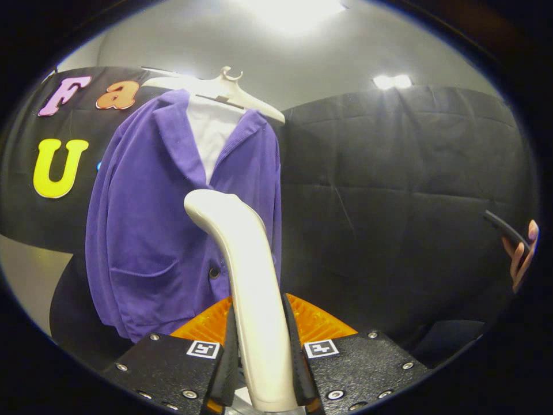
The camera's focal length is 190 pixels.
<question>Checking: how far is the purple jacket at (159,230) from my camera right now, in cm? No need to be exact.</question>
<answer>It's roughly 26 cm from the lens.</answer>
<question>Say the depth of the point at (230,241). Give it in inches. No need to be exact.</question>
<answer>5 in.</answer>
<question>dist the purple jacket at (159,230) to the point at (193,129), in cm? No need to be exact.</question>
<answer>Roughly 22 cm in a straight line.</answer>
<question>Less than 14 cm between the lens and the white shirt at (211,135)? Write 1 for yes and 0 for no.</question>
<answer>0</answer>
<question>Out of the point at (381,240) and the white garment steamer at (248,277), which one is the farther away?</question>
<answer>I'd go with the point at (381,240).</answer>
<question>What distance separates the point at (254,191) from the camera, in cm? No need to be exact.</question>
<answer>38 cm, roughly.</answer>
